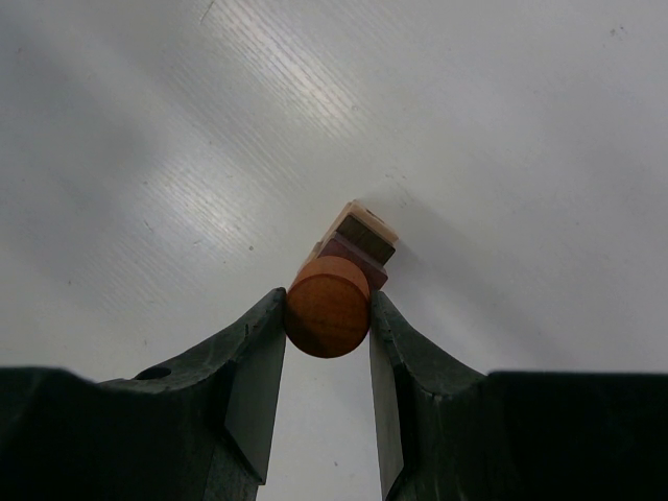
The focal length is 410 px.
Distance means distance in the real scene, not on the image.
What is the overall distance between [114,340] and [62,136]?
0.509 ft

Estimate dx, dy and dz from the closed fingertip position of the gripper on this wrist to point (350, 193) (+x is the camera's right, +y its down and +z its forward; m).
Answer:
(0.011, -0.057, 0.139)

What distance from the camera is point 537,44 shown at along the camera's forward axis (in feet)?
0.874

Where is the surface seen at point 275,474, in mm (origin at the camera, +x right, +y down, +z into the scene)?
(-54, 181, 326)

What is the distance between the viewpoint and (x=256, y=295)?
304 millimetres

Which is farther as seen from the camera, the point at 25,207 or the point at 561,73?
the point at 25,207

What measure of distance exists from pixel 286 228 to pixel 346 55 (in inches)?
4.86

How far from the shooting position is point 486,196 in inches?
11.22

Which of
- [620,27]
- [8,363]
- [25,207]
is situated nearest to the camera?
[620,27]

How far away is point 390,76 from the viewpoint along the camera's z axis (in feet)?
0.897

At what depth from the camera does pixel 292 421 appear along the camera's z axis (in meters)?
0.321

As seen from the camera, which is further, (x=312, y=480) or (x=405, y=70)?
(x=312, y=480)

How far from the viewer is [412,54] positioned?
10.64 inches

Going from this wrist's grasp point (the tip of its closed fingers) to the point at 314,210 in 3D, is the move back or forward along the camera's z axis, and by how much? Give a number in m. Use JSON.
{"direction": "forward", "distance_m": 0.142}

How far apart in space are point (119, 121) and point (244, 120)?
0.292 feet

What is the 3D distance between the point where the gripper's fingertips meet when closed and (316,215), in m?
0.149

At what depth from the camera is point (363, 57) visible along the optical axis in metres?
0.272

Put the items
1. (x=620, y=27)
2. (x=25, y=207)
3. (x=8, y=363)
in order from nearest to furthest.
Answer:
(x=620, y=27), (x=25, y=207), (x=8, y=363)

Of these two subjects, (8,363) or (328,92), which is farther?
(8,363)

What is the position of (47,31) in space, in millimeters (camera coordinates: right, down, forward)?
(-201, -147, 276)

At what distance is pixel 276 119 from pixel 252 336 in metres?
0.213

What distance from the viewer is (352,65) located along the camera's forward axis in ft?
0.895

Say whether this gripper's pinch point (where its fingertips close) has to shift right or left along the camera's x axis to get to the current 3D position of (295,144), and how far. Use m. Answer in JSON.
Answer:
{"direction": "left", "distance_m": 0.027}

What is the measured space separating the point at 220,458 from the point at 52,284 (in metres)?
0.307

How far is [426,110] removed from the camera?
0.276m

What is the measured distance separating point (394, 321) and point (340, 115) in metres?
0.201

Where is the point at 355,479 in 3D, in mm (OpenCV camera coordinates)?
(10, 186, 328)
